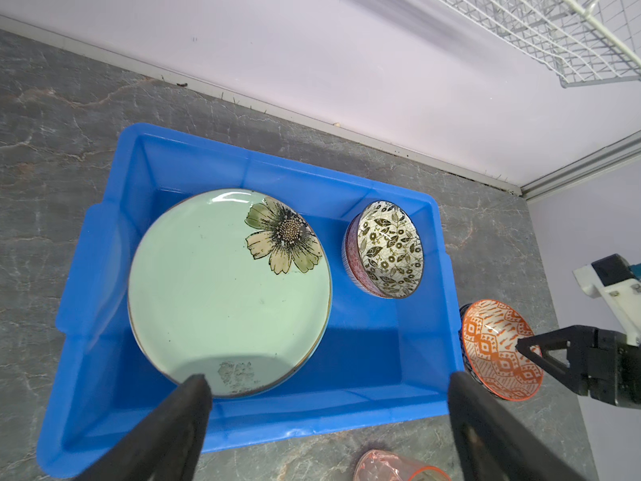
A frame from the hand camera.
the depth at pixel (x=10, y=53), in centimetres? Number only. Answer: 30.4
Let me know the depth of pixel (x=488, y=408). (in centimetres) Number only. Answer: 7.5
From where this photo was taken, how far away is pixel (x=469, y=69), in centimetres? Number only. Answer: 40.1
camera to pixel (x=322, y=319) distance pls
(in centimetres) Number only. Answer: 30.7
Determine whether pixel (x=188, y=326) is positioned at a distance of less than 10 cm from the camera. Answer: No
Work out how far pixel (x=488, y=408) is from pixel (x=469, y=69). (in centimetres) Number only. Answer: 46.8
